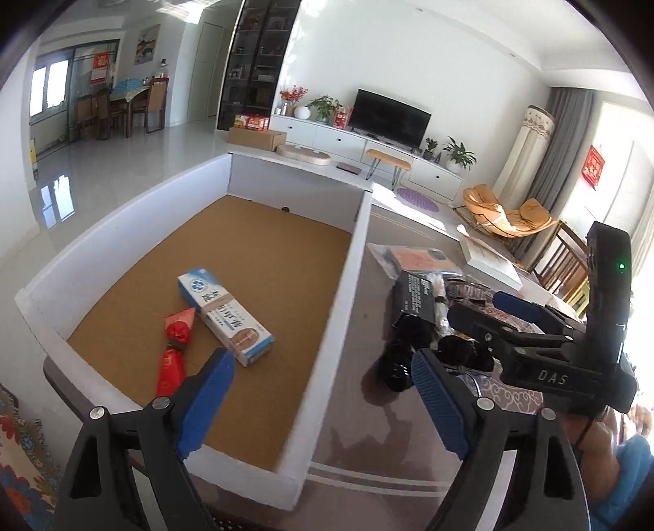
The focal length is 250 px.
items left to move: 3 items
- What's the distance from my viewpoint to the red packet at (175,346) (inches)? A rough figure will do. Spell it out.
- nine inches
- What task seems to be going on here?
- Items seem to be being moved into or out of an open box.
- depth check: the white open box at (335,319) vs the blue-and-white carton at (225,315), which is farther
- the blue-and-white carton
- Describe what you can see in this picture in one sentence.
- Black grippers with blue pads reach toward a shallow white-walled box holding a red tube and a small carton, on a table in a bright living room.
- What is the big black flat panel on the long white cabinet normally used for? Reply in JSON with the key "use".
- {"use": "watching shows and videos"}
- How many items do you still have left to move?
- 3 items
